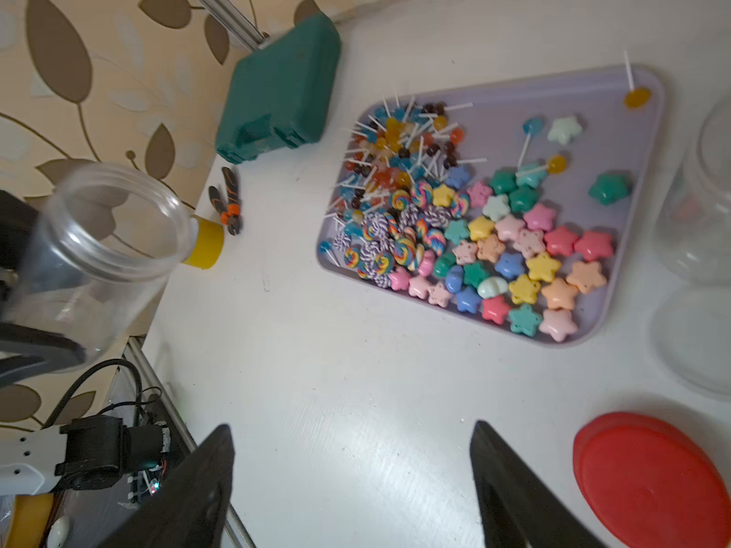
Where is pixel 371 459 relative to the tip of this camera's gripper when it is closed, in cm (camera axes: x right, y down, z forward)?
(1.1, 12.5, 21.7)

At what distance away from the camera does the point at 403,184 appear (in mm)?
358

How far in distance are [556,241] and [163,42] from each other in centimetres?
78.2

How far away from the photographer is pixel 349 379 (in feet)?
1.142

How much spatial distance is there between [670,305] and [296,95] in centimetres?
46.3

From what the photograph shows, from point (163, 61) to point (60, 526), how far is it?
94.2cm

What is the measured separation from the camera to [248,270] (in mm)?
500

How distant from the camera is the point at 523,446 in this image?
24.9cm

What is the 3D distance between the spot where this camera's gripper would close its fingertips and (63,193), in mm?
160

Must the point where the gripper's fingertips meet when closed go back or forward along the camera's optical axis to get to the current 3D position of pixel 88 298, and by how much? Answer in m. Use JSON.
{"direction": "forward", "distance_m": 0.053}

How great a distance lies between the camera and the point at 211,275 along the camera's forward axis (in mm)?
563

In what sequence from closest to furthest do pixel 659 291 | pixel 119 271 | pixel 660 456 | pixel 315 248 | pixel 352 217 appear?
pixel 119 271 → pixel 660 456 → pixel 659 291 → pixel 352 217 → pixel 315 248

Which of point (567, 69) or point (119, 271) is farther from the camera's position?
point (567, 69)

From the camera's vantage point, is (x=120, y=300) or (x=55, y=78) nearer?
(x=120, y=300)

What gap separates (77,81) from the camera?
51.7cm

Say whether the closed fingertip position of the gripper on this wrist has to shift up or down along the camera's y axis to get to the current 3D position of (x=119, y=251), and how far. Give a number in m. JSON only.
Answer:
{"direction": "up", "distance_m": 0.059}

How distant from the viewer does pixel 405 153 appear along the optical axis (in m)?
0.363

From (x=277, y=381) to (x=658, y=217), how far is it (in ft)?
1.341

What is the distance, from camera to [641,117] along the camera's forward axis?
0.839ft

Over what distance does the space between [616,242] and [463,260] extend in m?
0.109

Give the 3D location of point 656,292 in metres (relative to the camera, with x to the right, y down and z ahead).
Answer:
(0.202, 0.012, 0.230)

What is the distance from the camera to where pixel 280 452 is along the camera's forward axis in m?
0.379

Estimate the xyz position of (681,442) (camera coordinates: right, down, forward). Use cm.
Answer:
(17.8, 8.9, 18.9)

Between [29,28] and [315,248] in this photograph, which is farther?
[29,28]

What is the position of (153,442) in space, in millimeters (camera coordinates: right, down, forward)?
(-348, 256, 481)

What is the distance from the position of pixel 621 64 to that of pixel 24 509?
4.042ft

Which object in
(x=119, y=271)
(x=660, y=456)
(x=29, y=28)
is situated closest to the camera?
(x=119, y=271)
